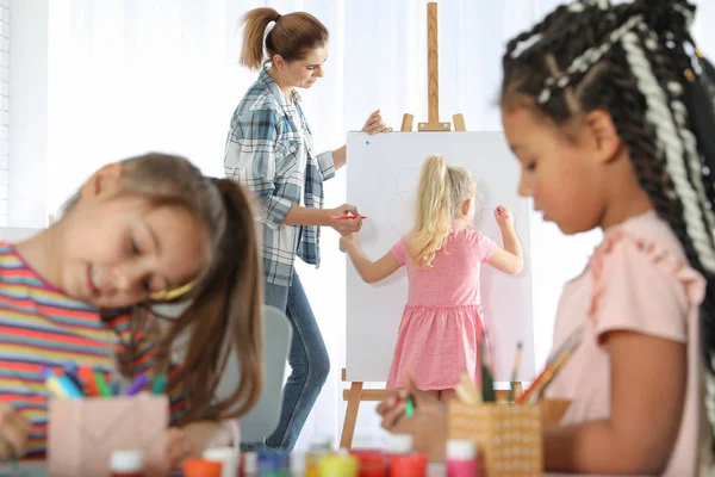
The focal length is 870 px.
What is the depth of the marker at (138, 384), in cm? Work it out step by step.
Edge pixels: (145, 373), (128, 396)
Real span across the line of sight ≈ 2.9 cm
Apparent span = √((145 − 128)² + (396 − 373)²) = 29 px
Depth = focal length × real span ÷ apparent span = 870 × 2.9 ÷ 29 = 87.0 cm
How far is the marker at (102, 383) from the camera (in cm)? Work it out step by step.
Edge pixels: (99, 371), (106, 397)
Real span across the line of sight ≈ 2.6 cm
Apparent span = √((106 − 99)² + (397 − 371)²) = 27 px
Depth = focal length × real span ÷ apparent span = 870 × 2.6 ÷ 27 = 83.8 cm
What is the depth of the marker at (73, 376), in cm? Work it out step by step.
Edge pixels: (75, 362), (82, 396)
Real span across the line of sight ≈ 3.4 cm
Apparent span = √((82 − 75)² + (396 − 362)²) = 35 px
Depth = focal length × real span ÷ apparent span = 870 × 3.4 ÷ 35 = 84.5 cm
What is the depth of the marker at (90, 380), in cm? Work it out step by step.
Edge pixels: (88, 365), (88, 396)
Real span across the line of sight ≈ 3.0 cm
Apparent span = 396 − 365 = 31 px
Depth = focal length × real span ÷ apparent span = 870 × 3.0 ÷ 31 = 84.2 cm
